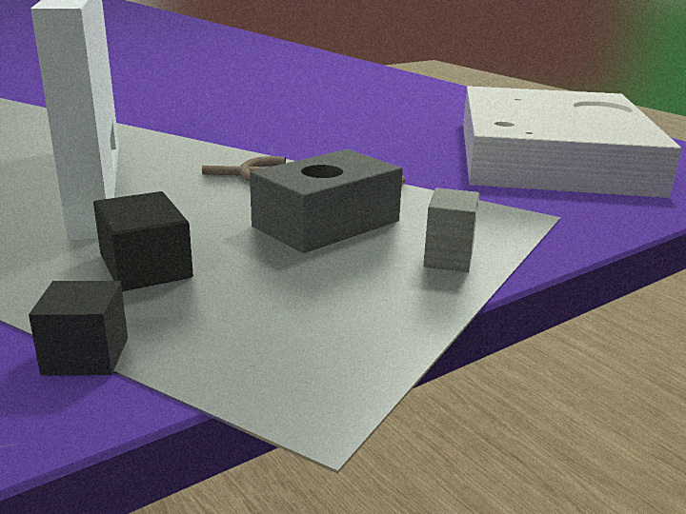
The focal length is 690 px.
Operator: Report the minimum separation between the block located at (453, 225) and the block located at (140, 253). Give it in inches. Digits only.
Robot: 4.3
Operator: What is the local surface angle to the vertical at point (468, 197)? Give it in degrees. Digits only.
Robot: 90
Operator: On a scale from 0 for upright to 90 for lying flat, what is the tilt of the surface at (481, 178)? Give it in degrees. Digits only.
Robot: 0
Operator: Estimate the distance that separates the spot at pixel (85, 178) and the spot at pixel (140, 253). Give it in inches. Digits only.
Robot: 2.7
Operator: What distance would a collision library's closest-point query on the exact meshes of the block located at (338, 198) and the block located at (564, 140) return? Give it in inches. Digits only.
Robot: 3.3
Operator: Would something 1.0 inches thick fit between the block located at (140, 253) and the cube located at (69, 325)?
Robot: Yes.
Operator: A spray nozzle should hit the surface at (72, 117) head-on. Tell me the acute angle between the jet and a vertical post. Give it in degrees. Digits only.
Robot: 90
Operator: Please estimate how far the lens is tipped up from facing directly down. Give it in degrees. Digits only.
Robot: 65
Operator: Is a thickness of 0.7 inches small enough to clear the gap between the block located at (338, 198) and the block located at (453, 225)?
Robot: Yes.
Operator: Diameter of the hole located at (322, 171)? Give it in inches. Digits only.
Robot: 0.9
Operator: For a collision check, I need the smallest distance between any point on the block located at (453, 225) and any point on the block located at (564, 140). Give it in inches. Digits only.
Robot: 4.1
